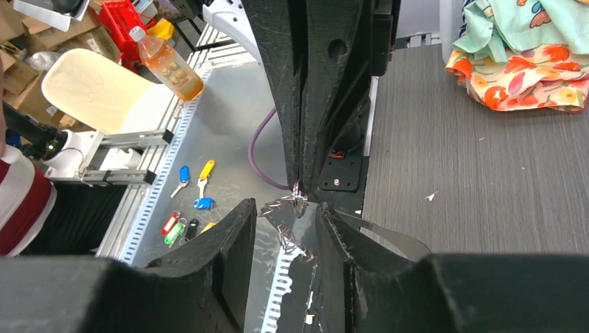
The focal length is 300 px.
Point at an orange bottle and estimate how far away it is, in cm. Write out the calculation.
Pixel: (162, 59)
Edges: (153, 73), (175, 52)
Size in the image = √((175 − 153)² + (73 − 52)²) = 30 px
Physical size ≈ 7.3 cm
Depth = focal length × physical size ÷ size in the image = 300 × 7.3 ÷ 30 = 73.0 cm
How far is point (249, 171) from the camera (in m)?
0.614
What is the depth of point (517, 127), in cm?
44.3
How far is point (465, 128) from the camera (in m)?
0.475
